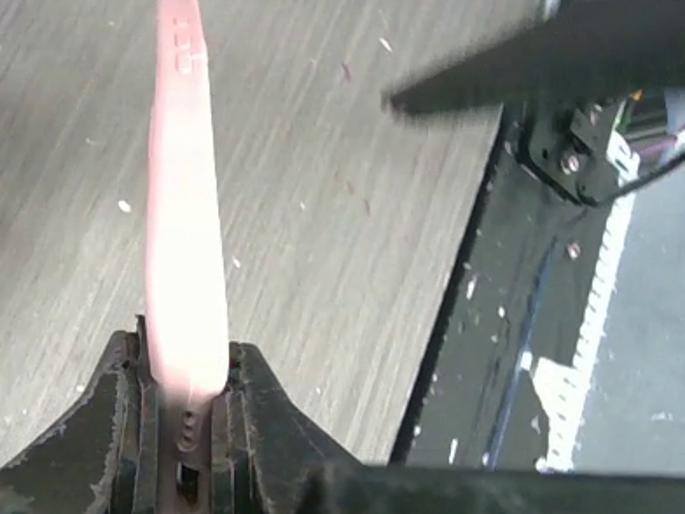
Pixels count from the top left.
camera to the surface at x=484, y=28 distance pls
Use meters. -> 0.485
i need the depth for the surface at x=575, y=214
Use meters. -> 0.523
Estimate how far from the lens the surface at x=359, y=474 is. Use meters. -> 0.036
